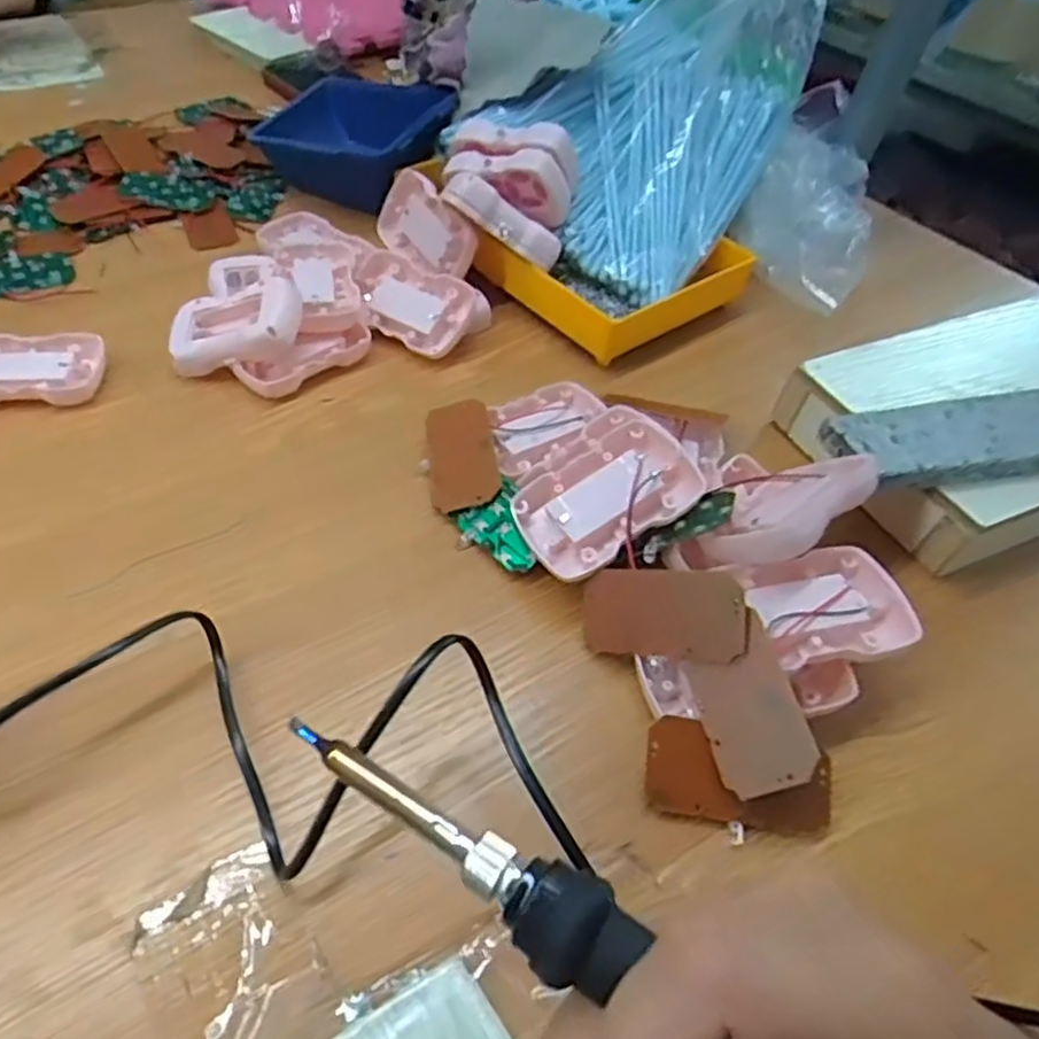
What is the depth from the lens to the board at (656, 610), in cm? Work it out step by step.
Edges: (582, 613), (750, 618)
Actual size across the view: about 7.5 cm
Apparent size = sqrt((750 - 582)^2 + (618 - 613)^2) = 168 px
Focal length: about 750 px
Distance from the camera = focal length * actual size / apparent size = 750 * 7.5 / 168 = 33.5 cm
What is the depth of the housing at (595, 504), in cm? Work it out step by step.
Edges: (530, 549), (676, 439)
Actual size across the view: about 9.1 cm
Apparent size = sqrt((676 - 530)^2 + (549 - 439)^2) = 183 px
Distance from the camera = focal length * actual size / apparent size = 750 * 9.1 / 183 = 37.3 cm
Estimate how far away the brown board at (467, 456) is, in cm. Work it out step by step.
Edges: (463, 400), (463, 509)
Actual size across the view: about 6.1 cm
Apparent size = 509 - 400 = 109 px
Distance from the camera = focal length * actual size / apparent size = 750 * 6.1 / 109 = 42.0 cm
